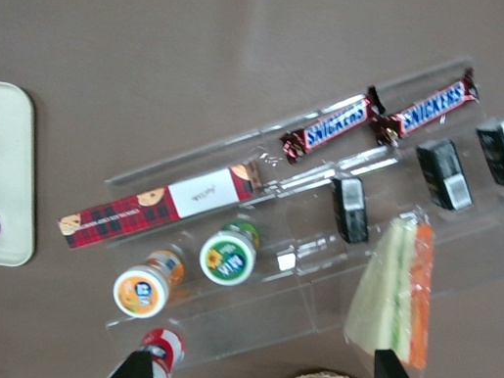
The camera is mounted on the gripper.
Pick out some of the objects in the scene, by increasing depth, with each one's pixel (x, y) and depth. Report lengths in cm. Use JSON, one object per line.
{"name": "small black box", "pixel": [438, 160], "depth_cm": 39.0}
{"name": "small black box", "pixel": [350, 214], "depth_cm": 40.4}
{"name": "red plaid cookie box", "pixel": [186, 198], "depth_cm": 43.8}
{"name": "Snickers chocolate bar", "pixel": [389, 130], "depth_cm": 48.4}
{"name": "Snickers chocolate bar", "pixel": [297, 144], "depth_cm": 49.0}

